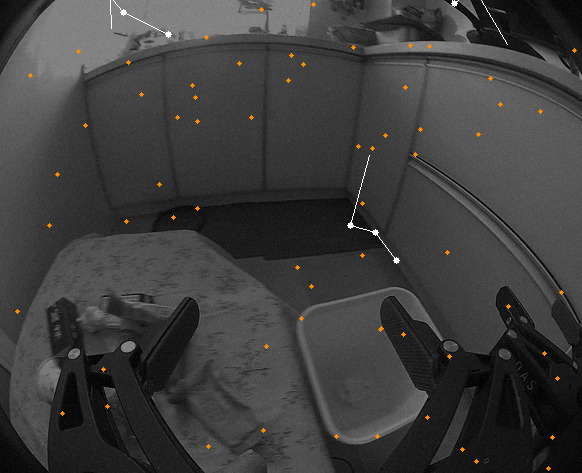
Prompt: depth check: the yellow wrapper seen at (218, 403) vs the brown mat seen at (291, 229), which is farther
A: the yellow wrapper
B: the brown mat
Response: B

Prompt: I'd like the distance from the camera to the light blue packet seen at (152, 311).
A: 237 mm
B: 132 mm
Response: A

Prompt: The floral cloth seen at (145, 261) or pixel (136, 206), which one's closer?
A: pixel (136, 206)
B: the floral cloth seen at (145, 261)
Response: B

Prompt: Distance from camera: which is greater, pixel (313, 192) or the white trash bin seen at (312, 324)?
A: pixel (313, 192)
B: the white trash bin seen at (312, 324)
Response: A

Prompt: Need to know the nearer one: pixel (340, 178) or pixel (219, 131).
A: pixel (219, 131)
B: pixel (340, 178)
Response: A

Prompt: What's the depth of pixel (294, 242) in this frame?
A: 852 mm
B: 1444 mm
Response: A

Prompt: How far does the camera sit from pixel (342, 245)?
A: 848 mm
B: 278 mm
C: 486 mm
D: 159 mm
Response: A

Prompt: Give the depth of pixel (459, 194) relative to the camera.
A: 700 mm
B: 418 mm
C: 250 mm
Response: B

